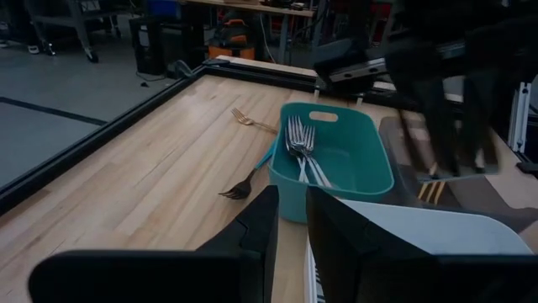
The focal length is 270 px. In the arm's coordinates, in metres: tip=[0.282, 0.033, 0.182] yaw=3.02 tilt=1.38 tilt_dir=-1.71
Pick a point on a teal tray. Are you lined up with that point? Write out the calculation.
Teal tray: pixel (336, 160)
Going straight down, the gripper lands: below the image
Gap right in the image ~ 0.116 m
Gap up in the image ~ 0.308 m
Image right, in the arm's axes = (cos(yaw), sin(yaw)) = (cos(3.02), sin(3.02)) = (-0.993, 0.121)
Image up, in the arm's axes = (-sin(yaw), cos(yaw)) = (-0.121, -0.993)
Move = gap right * image right + gap up * image up = 0.116 * (-0.993, 0.121) + 0.308 * (-0.121, -0.993) = (-0.152, -0.292) m
New position = tip + move = (0.282, 0.033) + (-0.152, -0.292) = (0.130, -0.259) m
Distance to move = sqrt((-0.152)**2 + (-0.292)**2) = 0.329 m
Lined up (within 0.02 m)? 0.329 >= 0.02, so no
